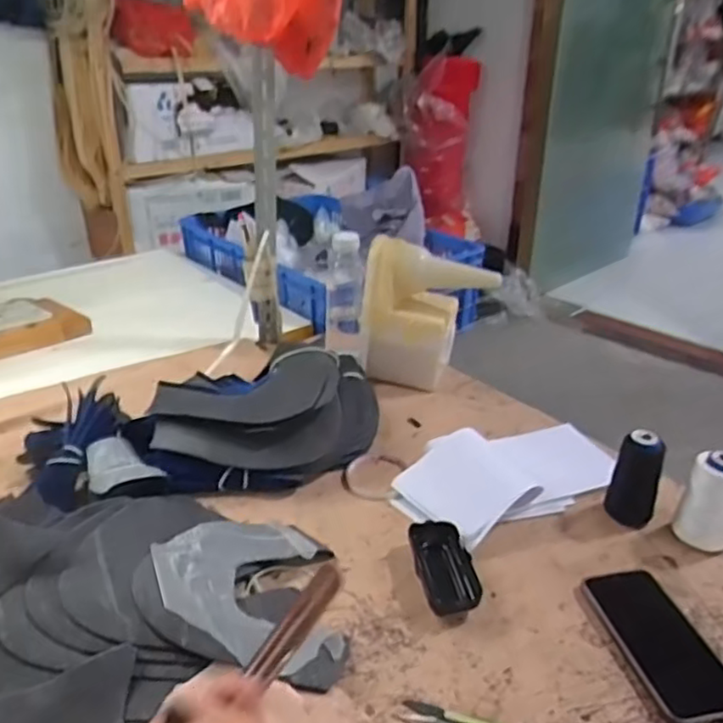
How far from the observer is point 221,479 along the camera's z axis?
0.750 meters

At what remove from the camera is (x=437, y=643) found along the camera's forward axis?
1.932 feet

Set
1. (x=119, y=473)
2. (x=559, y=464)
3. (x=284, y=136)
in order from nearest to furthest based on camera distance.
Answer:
(x=119, y=473) → (x=559, y=464) → (x=284, y=136)

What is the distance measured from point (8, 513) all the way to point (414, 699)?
38.7 cm

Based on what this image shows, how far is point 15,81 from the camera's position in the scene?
210.2 centimetres

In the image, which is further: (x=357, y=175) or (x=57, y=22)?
(x=357, y=175)

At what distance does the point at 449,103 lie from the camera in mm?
2729

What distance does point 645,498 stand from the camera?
71.9 cm

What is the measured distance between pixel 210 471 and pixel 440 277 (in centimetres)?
41.8

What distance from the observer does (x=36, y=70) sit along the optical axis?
6.912ft

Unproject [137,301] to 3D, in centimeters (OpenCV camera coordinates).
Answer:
(-39.7, -10.6, 117.5)

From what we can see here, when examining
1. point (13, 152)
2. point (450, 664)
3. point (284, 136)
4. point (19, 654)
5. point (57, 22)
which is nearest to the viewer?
point (19, 654)

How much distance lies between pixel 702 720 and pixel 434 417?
1.523ft

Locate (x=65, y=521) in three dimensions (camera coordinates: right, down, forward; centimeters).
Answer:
(-27.3, 14.8, 61.4)

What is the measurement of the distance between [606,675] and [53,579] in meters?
0.475

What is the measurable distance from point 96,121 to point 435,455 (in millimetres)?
1757

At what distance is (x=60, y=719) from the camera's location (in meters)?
0.478

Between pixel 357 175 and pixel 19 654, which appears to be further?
pixel 357 175

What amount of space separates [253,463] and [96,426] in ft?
0.619

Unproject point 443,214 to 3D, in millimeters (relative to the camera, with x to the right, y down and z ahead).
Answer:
(353, -635, 2868)

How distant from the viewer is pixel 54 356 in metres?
1.017

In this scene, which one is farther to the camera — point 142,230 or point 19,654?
point 142,230

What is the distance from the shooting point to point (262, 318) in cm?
103.3
